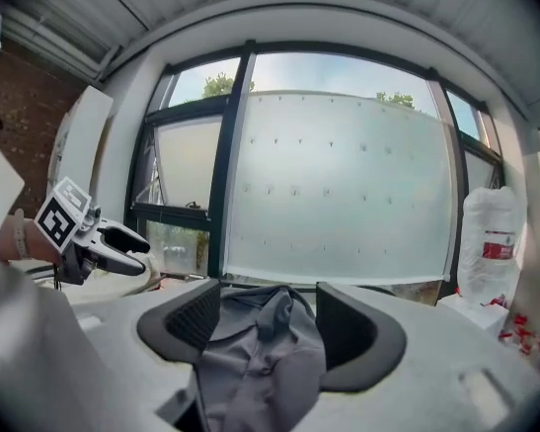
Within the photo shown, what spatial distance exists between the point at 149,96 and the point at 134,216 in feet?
3.729

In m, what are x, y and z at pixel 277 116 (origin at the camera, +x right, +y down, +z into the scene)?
(0.054, -0.651, 0.862)

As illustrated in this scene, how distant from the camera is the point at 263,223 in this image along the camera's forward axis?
890mm

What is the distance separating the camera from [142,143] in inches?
38.35

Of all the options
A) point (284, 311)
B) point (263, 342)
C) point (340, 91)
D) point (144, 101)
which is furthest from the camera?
point (144, 101)

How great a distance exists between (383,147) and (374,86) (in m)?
0.522

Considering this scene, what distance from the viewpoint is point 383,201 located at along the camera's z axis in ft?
2.524

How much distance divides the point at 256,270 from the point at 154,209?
0.853 metres

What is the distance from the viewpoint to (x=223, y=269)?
0.878 metres

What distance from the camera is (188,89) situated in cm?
100.8

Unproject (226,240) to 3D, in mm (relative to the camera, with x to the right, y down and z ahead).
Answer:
(-264, 152, 886)

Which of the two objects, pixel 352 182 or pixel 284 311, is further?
pixel 352 182

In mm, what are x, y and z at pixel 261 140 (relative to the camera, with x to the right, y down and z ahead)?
(-56, -476, 884)

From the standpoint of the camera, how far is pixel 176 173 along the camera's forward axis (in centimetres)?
113.3

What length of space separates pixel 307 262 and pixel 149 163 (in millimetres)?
1555

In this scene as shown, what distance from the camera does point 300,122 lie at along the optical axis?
0.840 metres

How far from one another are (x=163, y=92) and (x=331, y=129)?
1.599 metres

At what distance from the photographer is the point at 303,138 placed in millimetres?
840

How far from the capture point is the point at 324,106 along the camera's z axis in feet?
2.663

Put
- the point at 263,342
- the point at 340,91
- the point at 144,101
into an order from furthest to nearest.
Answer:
the point at 144,101 → the point at 340,91 → the point at 263,342

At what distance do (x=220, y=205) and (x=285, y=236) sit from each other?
41.7cm

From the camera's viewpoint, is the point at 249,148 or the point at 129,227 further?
the point at 129,227

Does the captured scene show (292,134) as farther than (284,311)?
Yes
